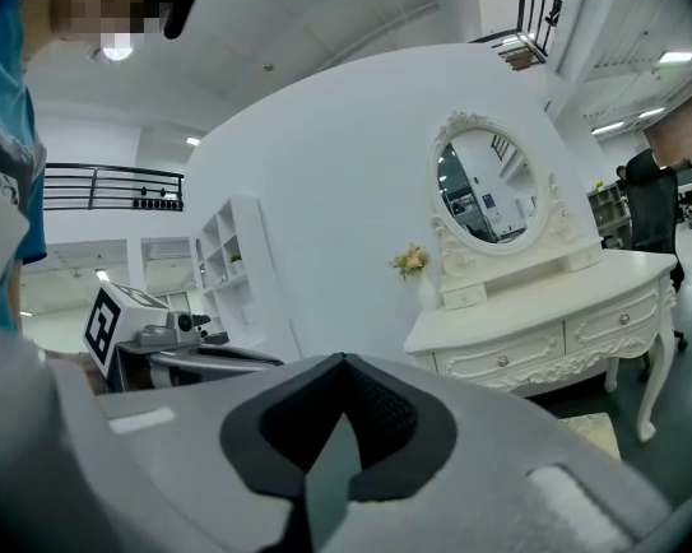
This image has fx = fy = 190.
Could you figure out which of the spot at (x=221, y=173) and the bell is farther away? Not found
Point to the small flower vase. (x=430, y=294)
